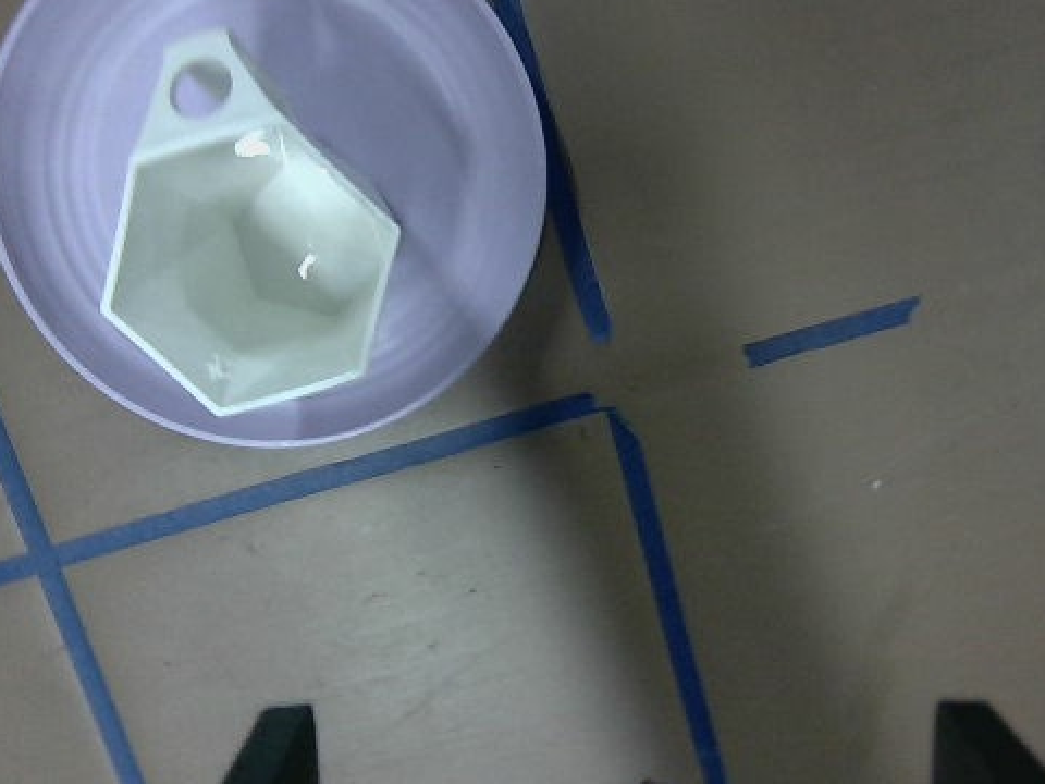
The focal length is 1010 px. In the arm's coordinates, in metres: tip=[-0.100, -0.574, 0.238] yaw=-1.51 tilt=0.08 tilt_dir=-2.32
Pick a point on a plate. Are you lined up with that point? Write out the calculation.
Plate: pixel (395, 66)
Going straight down, the gripper lands at: (548, 393)
Offset right in the picture ≈ -0.056 m
Offset up in the picture ≈ 0.129 m
Picture right, in the arm's axes = (cos(yaw), sin(yaw)) = (cos(-1.51), sin(-1.51)) = (0.061, -0.998)
Picture up, in the arm's axes = (-sin(yaw), cos(yaw)) = (0.998, 0.061)
Move = offset right × picture right + offset up × picture up = -0.056 × (0.061, -0.998) + 0.129 × (0.998, 0.061) = (0.125, 0.064) m
Goal = tip + move = (-0.100, -0.574) + (0.125, 0.064) = (0.025, -0.510) m
Length of the move = √(0.125² + 0.064²) = 0.140 m
Lined up (within 0.02 m)? 0.140 ≥ 0.02, so no
